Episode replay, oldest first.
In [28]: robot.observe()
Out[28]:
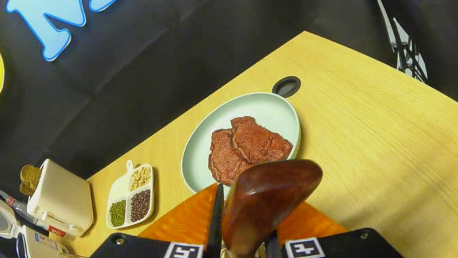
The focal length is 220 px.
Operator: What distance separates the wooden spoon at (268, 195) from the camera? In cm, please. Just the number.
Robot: 6.6
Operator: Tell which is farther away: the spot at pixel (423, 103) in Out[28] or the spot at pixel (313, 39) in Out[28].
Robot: spot at pixel (313, 39) in Out[28]
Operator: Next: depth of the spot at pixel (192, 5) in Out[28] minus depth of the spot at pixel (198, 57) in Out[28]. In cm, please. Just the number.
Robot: -8.6
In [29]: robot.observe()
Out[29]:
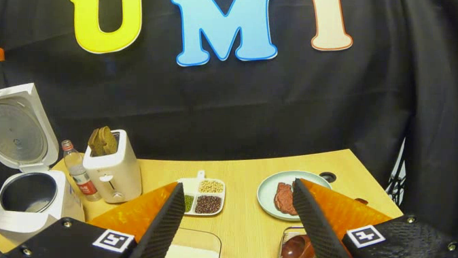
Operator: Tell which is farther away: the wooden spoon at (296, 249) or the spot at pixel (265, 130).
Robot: spot at pixel (265, 130)
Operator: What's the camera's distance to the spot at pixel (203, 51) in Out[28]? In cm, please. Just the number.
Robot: 53.9
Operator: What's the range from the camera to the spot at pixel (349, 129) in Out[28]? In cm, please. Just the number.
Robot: 25.3
